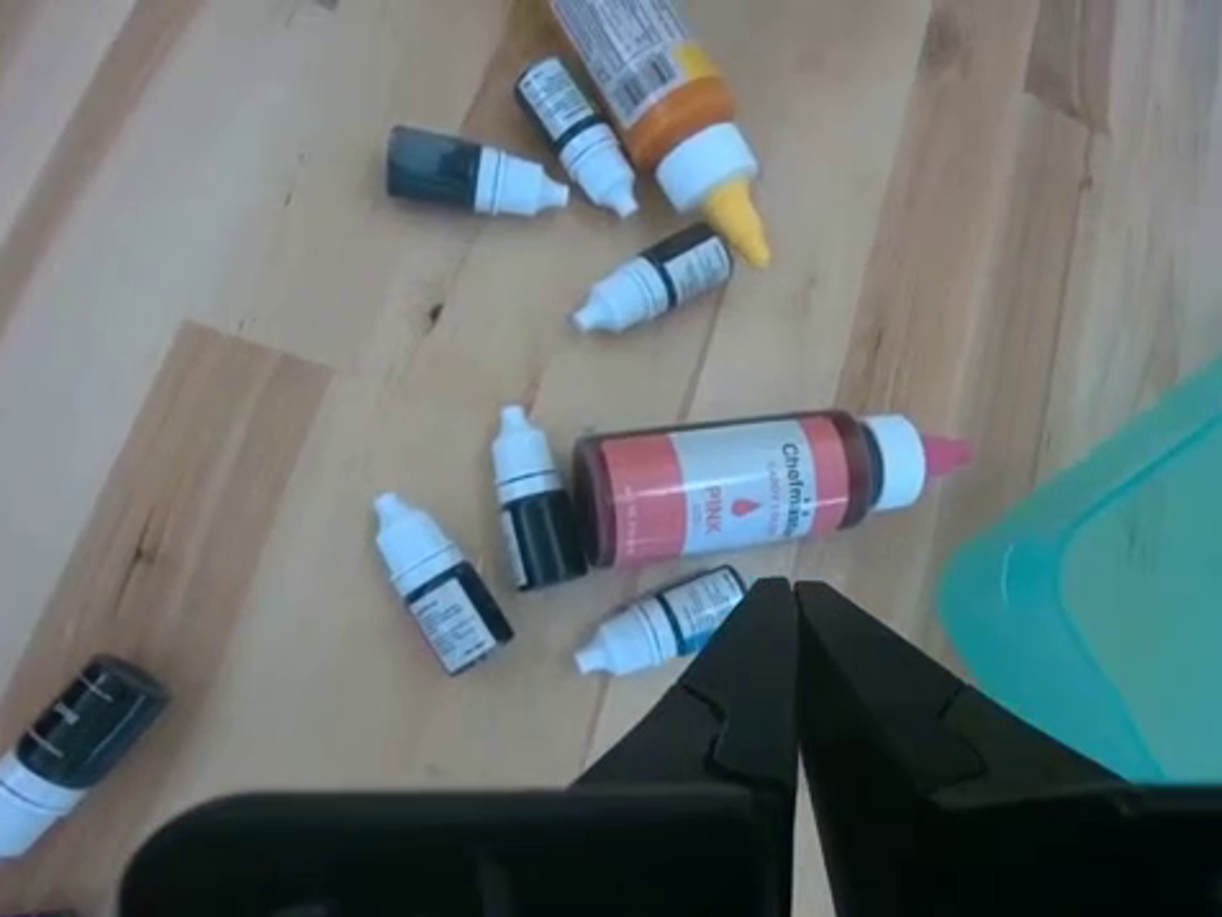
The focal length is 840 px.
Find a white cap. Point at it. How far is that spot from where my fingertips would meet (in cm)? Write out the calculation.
Where the fingertips would meet: pixel (791, 610), depth ≈ 10.9 cm
White cap: pixel (894, 432), depth ≈ 23.7 cm
Forward = object depth - fingertip depth = 23.7 - 10.9 = 12.8 cm
Right of the fingertips ≈ 4.2 cm
Down from the fingertips ≈ -2.9 cm
Distance = √(forward² + right² + down²) = √(12.8² + 4.2² + (-2.9)²) = 13.8 cm
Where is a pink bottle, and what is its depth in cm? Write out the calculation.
Location: (689, 489)
Edge pixels: (765, 418), (779, 540)
Span in the image = √((779 - 765)² + (540 - 418)²) = 123 px
True span ≈ 3.3 cm
Distance from the camera = focal length × true span / span in the image = 840 × 3.3 / 123 = 22.5 cm
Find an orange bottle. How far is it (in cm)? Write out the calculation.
Location: (661, 80)
Edge pixels: (629, 148), (731, 94)
Span in the image = √((731 - 629)² + (148 - 94)²) = 115 px
True span ≈ 3.3 cm
Distance from the camera = focal length × true span / span in the image = 840 × 3.3 / 115 = 24.1 cm
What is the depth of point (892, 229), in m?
0.285
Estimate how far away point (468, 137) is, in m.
0.244
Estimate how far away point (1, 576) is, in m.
0.192
